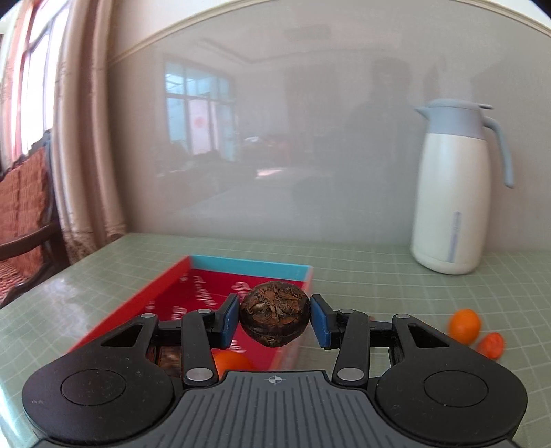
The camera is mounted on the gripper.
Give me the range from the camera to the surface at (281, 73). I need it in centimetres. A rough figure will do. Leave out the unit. 43
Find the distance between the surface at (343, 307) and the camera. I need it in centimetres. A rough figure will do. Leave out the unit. 30
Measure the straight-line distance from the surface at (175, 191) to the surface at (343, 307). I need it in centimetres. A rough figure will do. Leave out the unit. 49
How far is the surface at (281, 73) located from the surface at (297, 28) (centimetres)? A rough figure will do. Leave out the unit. 11
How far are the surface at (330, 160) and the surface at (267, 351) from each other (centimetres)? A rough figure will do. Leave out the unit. 36
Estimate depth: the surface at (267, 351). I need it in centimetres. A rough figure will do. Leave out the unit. 24
